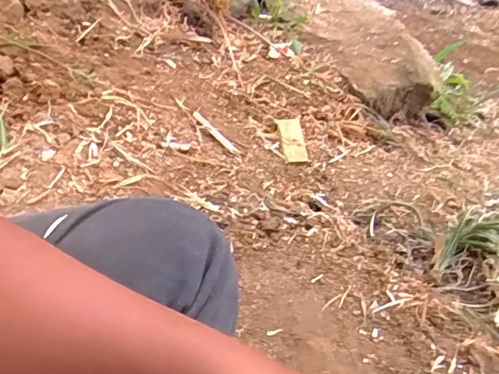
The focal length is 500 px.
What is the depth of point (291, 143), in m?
0.76
